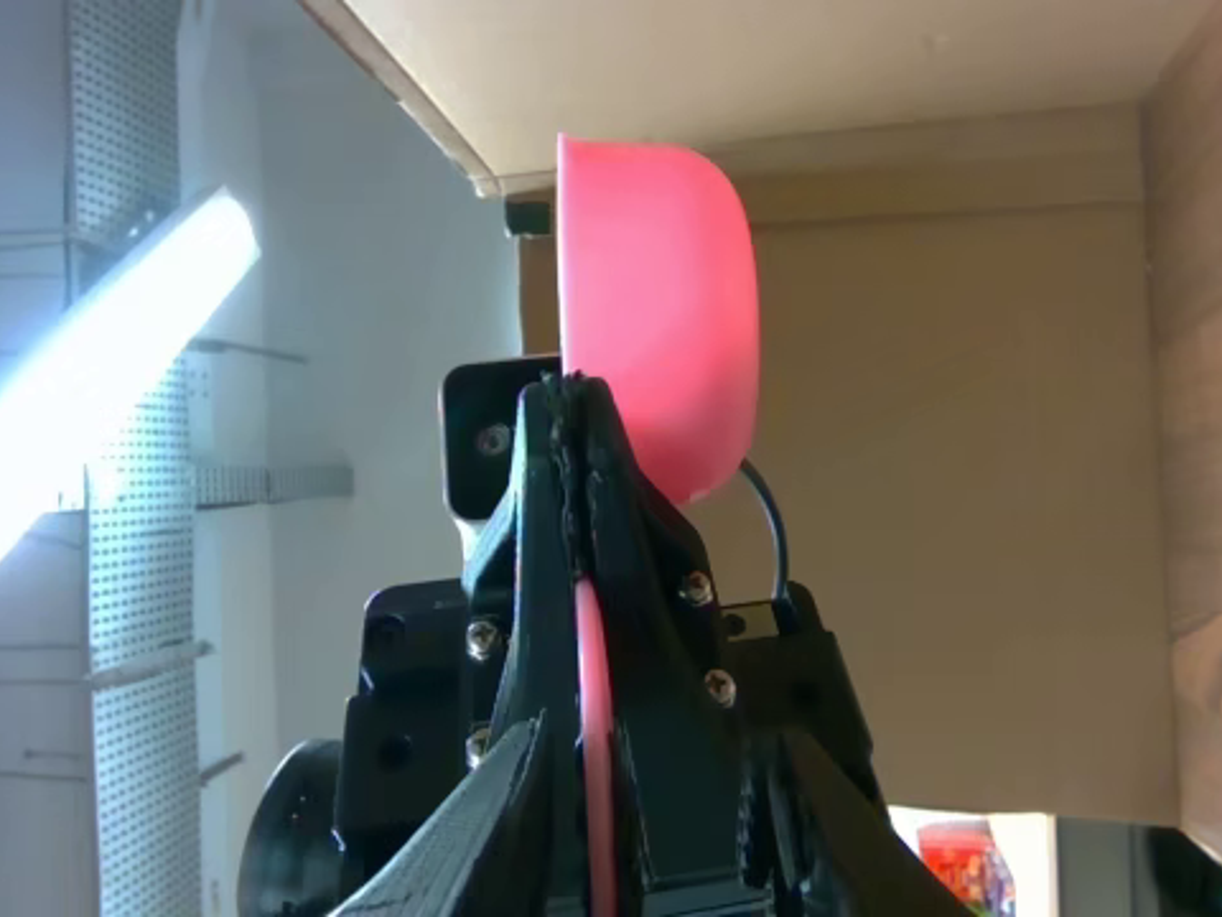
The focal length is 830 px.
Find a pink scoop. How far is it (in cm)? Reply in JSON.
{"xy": [655, 253], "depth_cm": 14.1}
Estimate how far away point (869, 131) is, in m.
0.954
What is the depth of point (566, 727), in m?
0.108
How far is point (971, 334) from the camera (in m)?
0.934
